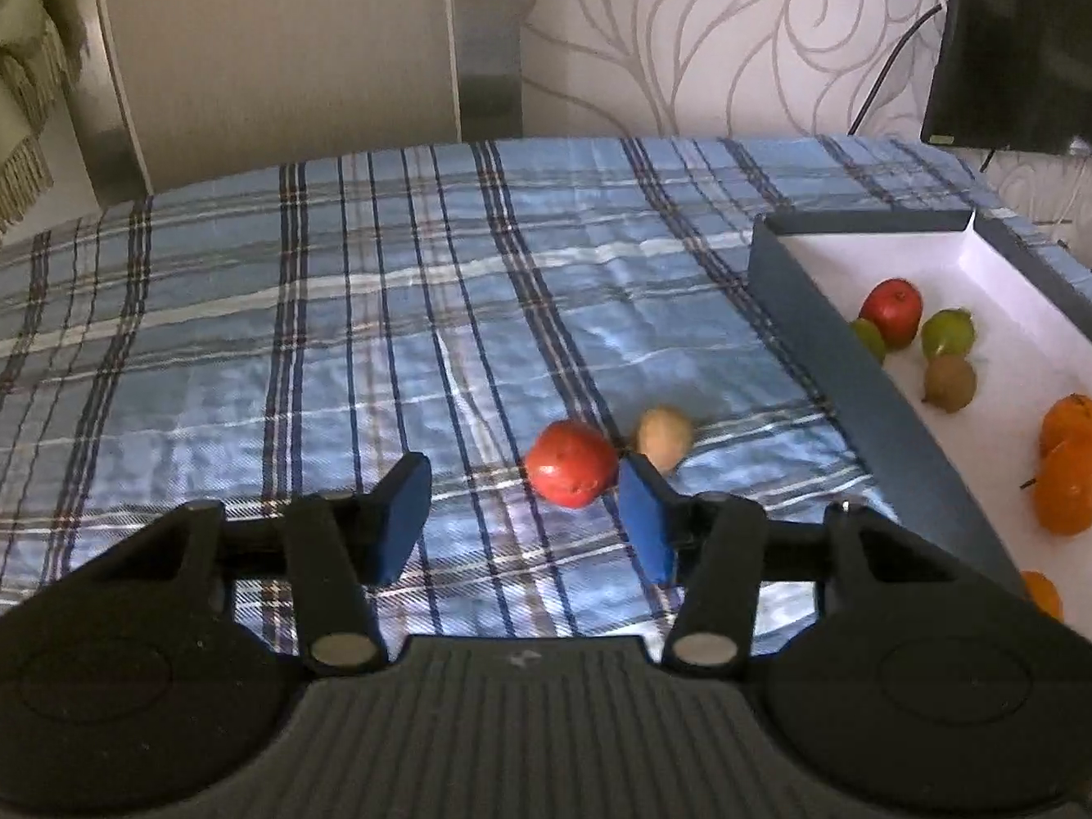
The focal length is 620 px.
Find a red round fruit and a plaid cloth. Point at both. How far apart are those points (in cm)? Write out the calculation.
Red round fruit: pixel (570, 459), depth ≈ 20.2 cm
Plaid cloth: pixel (251, 341), depth ≈ 28.8 cm
Gap in the image plane ≈ 15.8 cm
Depth gap = 28.8 - 20.2 = 8.6 cm
Distance = sqrt(gap in the image plane^2 + depth gap^2) = sqrt(15.8^2 + 8.6^2) = 18.0 cm
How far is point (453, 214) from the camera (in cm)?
36.8
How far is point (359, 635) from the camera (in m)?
0.064
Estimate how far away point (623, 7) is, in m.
0.505
